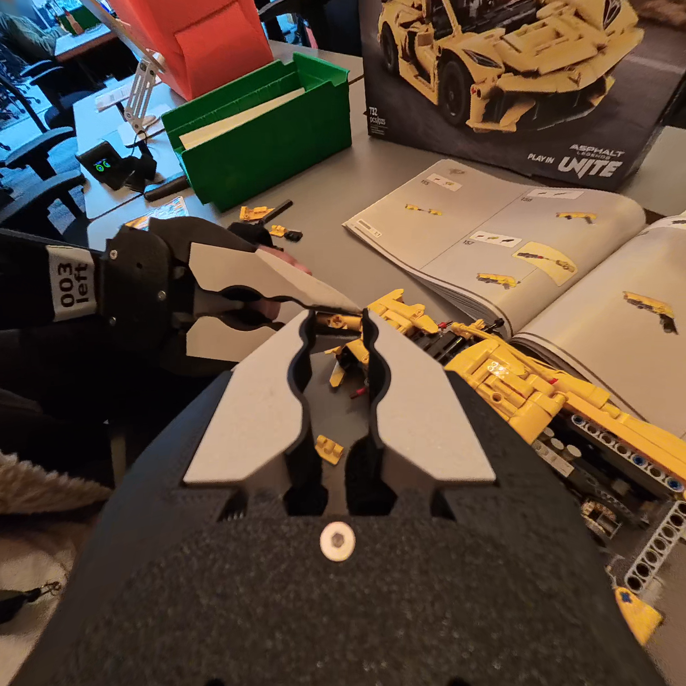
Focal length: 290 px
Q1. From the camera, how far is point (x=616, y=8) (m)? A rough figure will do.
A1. 0.24 m

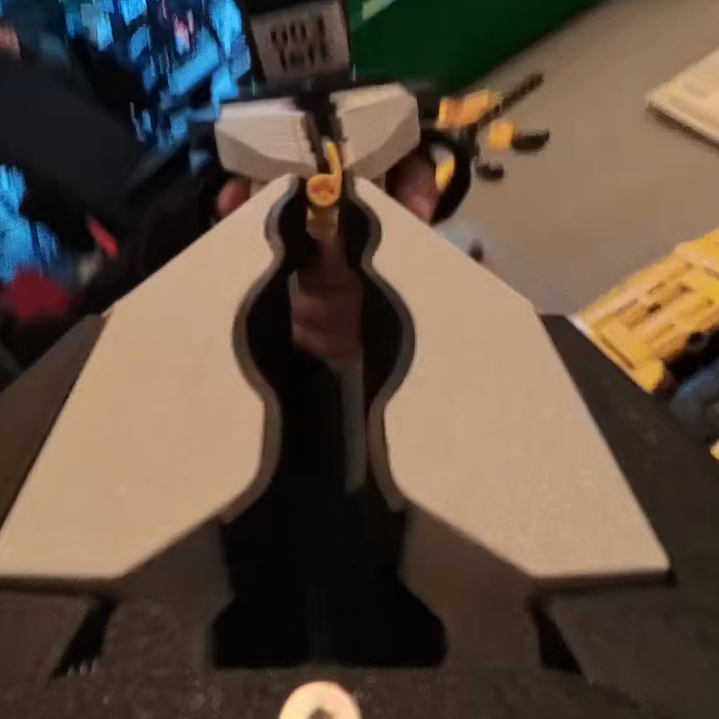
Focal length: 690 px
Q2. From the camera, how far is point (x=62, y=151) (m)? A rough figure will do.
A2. 1.19 m

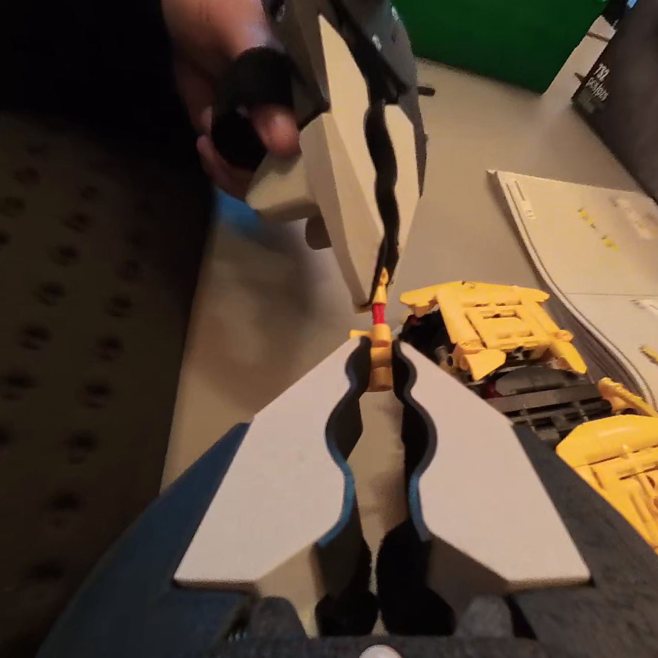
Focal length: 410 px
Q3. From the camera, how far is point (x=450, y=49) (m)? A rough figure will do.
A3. 0.47 m

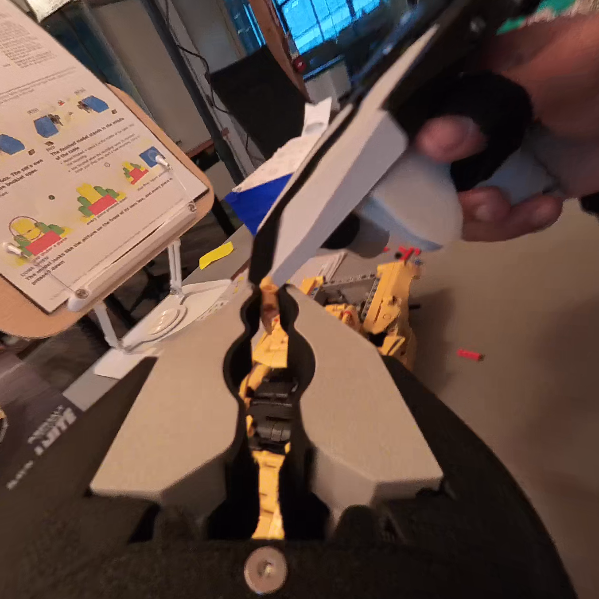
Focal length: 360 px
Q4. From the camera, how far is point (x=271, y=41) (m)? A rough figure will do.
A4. 4.04 m

